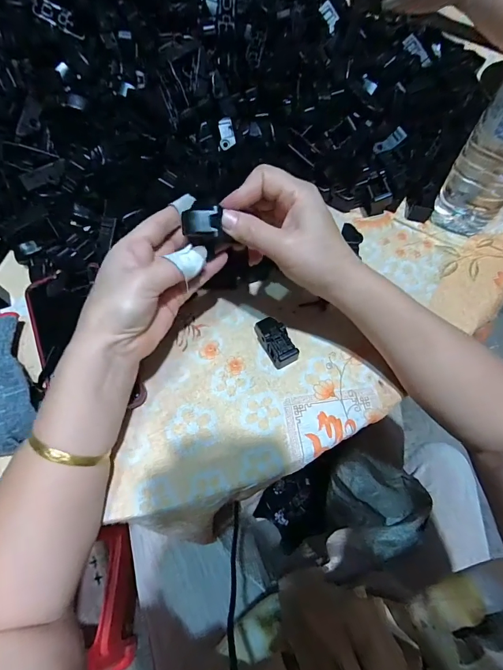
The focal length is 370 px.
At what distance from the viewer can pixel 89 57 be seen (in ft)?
1.28

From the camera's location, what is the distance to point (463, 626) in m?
0.25

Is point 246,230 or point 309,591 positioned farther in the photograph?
point 309,591

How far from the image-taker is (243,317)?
14.23 inches

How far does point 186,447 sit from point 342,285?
18.2 centimetres

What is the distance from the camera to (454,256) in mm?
388

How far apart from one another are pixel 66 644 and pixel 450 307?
0.42 metres

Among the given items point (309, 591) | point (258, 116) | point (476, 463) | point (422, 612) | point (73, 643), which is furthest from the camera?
point (258, 116)

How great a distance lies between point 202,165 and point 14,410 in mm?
279

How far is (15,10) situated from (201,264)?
0.34 metres

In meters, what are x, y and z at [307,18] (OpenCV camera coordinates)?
(0.067, -0.373, 0.457)

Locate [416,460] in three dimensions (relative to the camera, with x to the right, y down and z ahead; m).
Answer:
(0.285, 0.219, 0.617)

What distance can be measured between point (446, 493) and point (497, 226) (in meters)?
0.38

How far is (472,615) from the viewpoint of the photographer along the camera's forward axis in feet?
0.82

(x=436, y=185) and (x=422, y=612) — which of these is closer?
(x=422, y=612)

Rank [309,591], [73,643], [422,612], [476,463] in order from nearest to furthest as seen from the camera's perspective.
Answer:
[73,643], [422,612], [476,463], [309,591]

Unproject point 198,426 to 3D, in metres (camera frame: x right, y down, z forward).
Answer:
(-0.046, 0.080, 0.315)

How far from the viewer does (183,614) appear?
0.44m

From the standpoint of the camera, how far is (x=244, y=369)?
1.105 feet

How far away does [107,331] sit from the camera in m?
0.25

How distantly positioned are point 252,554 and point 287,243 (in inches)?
17.53

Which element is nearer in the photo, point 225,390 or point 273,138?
point 225,390

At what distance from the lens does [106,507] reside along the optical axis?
0.942 feet
